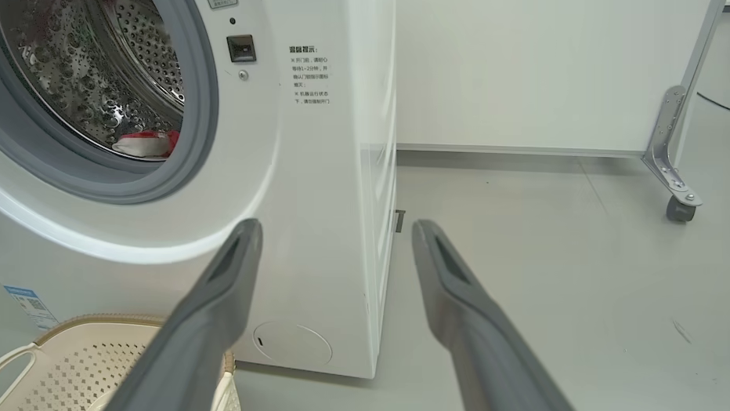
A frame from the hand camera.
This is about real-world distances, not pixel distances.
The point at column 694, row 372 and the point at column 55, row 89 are 39.1 inches apart.
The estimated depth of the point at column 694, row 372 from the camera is 22.4 inches.
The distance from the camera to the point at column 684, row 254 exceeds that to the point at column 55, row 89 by 10.7 inches.
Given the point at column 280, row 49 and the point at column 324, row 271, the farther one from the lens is the point at column 324, row 271.
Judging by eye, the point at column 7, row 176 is 16.5 inches from the camera.
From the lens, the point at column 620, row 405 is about 20.8 inches away.
